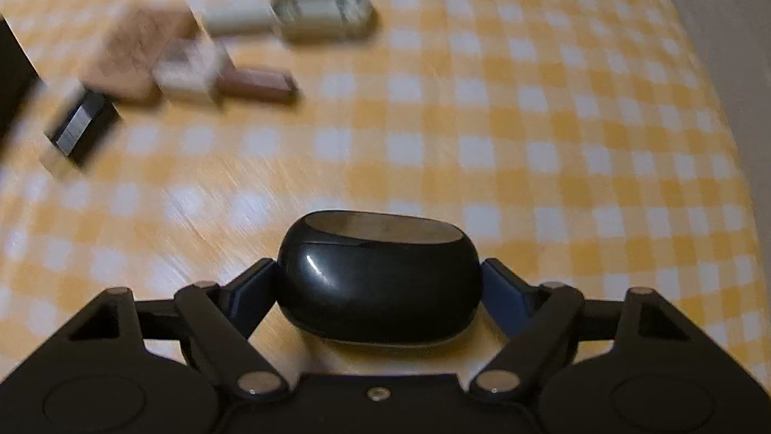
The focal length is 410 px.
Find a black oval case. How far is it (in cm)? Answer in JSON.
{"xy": [379, 277], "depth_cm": 12.5}
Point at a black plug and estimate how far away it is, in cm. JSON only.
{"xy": [80, 123], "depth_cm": 20.3}
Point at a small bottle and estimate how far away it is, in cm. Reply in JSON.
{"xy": [225, 75], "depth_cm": 22.3}
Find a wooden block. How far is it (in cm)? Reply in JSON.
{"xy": [138, 47], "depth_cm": 23.1}
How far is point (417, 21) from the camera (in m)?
0.267
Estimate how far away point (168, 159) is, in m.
0.213
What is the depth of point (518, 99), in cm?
24.1
